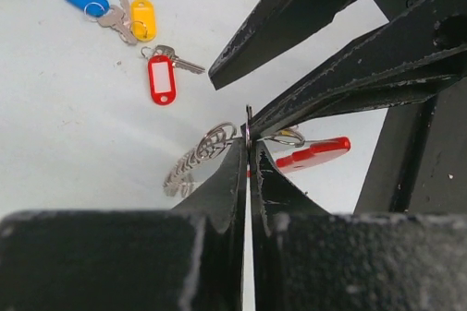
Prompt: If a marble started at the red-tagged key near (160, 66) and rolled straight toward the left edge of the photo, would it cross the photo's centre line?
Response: No.

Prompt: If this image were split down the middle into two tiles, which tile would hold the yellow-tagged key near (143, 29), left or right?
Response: Left.

